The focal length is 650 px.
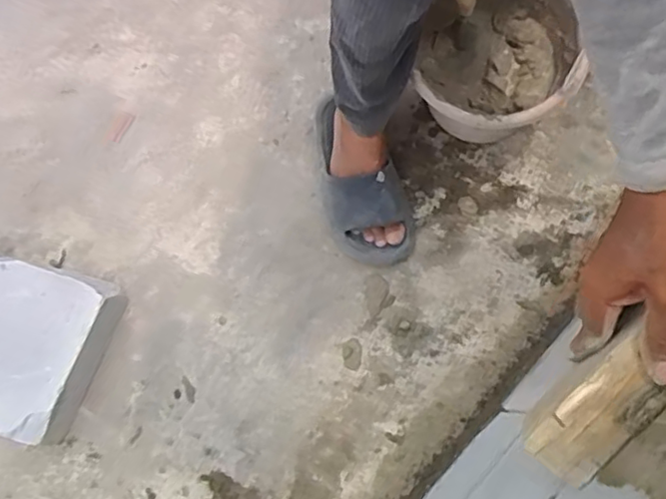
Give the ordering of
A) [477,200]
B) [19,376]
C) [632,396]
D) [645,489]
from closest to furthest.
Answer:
[645,489] → [632,396] → [19,376] → [477,200]

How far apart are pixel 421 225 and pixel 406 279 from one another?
0.275 feet

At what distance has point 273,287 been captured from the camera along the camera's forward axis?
0.925 meters

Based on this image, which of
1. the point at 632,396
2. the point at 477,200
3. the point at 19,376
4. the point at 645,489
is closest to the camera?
the point at 645,489

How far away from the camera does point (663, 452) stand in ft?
1.114

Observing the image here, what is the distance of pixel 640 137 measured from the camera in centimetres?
33.5

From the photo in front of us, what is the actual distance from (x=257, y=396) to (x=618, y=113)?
672 millimetres

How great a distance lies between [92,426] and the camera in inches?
36.04

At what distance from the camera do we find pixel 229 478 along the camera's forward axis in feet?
2.871

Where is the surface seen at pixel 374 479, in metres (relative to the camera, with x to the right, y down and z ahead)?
(0.059, 0.309, 0.868)

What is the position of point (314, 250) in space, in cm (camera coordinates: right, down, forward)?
(-2.4, 0.2, 93.4)

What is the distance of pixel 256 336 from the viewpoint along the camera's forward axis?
0.912 metres

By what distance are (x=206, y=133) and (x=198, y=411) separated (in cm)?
40.0

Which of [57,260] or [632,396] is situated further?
[57,260]

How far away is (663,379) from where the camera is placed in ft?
1.223

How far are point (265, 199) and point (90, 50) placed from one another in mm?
361

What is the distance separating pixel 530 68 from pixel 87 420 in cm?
78.2

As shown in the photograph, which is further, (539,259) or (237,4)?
(237,4)

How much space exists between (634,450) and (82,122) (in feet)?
2.905

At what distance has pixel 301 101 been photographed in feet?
3.209

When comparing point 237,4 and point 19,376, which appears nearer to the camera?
point 19,376

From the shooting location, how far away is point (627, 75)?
0.322 metres

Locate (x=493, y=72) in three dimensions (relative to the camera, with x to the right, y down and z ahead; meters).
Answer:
(0.232, -0.254, 0.905)
